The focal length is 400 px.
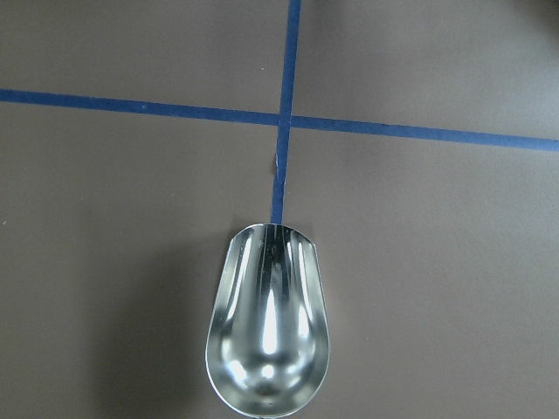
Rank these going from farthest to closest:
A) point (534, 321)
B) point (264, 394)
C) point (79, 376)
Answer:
1. point (534, 321)
2. point (79, 376)
3. point (264, 394)

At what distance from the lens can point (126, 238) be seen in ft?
1.110

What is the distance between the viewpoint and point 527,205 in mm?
360

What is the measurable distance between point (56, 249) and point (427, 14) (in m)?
0.372

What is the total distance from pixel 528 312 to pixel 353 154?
0.215 m

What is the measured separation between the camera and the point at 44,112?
0.329 metres

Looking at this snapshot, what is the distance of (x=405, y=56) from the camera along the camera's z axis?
1.138 feet

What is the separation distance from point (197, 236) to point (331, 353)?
0.155 metres

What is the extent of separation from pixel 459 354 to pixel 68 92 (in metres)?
0.405

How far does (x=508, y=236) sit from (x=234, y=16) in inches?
12.02

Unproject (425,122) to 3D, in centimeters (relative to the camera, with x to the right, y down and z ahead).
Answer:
(12.6, -7.4, 35.0)

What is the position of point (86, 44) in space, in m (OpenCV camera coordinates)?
(-0.159, -0.133, 0.329)

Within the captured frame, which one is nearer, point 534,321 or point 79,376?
point 79,376

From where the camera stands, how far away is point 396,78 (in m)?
0.347

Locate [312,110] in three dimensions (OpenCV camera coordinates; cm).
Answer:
(2.7, -8.3, 34.4)

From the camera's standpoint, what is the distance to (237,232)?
1.130 feet

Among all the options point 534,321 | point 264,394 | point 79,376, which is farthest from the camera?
point 534,321

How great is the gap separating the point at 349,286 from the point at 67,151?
0.263 meters

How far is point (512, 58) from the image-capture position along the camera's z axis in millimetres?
353

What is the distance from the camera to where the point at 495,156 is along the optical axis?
0.356m

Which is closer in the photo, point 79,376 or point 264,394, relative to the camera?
point 264,394

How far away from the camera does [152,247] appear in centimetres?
34.0
